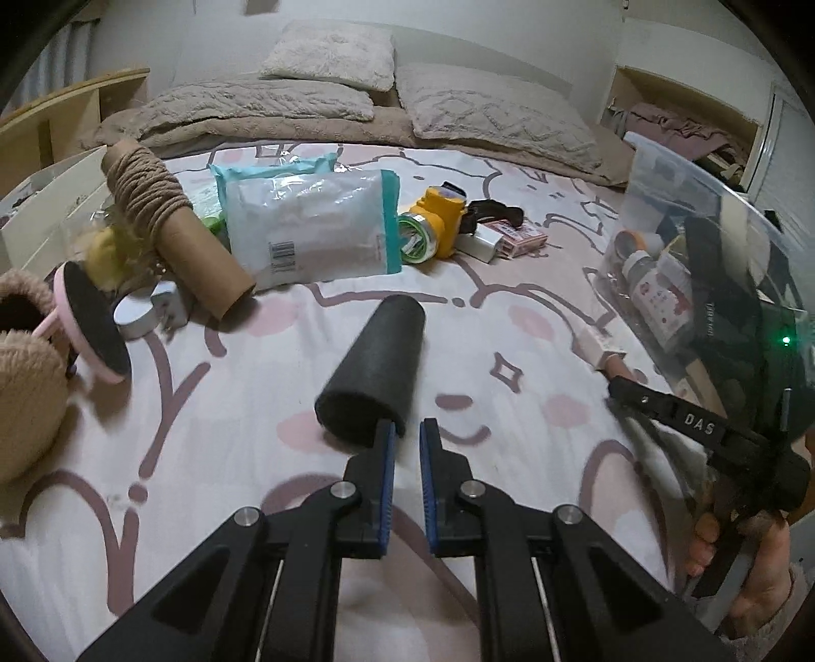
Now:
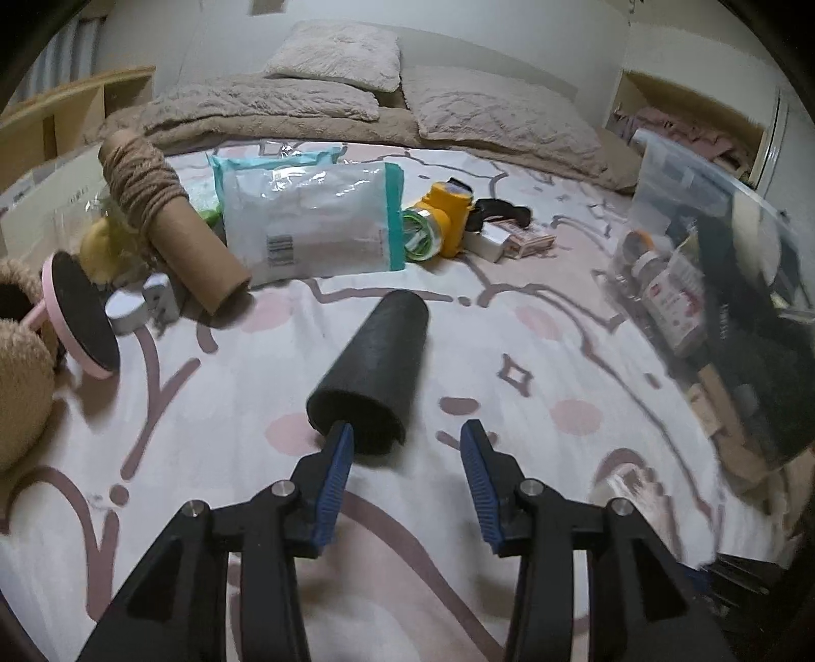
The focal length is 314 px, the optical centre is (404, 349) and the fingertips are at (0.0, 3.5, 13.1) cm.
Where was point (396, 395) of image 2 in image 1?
[397, 395]
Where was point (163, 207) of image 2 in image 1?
[169, 217]
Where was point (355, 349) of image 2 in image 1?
[358, 353]
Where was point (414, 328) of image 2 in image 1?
[412, 331]
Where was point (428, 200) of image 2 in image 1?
[422, 204]
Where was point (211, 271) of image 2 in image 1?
[217, 279]
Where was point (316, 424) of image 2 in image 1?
[324, 422]
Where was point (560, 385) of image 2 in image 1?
[550, 381]
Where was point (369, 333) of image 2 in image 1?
[370, 337]
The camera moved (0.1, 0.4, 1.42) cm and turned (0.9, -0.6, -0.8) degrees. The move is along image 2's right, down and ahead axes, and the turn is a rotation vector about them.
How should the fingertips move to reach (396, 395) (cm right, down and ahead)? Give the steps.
In image 1: (397, 395)
Lens distortion: small
Without the rotation = (397, 395) rotated by (-0.9, 0.6, 0.8) degrees = (400, 400)
Shift in y = 400 - 395 = 5 px, too small to triangulate
Depth: about 13.1 cm
Right of the camera = (x - centre x) * depth / focal length = (396 - 404) * 13.1 / 314 = -0.3 cm
Down from the camera = (y - centre y) * depth / focal length = (395 - 349) * 13.1 / 314 = 1.9 cm
Offset = (right, down, depth) - fingertips = (-0.3, 1.9, 13.1) - (0.0, 3.5, 13.1) = (-0.3, -1.6, 0.0) cm
Between the fingers? maybe
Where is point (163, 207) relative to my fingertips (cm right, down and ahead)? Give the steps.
In image 1: (169, 217)
Lens distortion: too large to triangulate
Depth: about 15.5 cm
Right of the camera: about -17.0 cm
Down from the camera: about -10.1 cm
Offset = (right, down, depth) - fingertips = (-17.0, -10.1, 15.5) - (0.0, 3.5, 13.1) = (-17.0, -13.6, 2.4) cm
Between the fingers? no
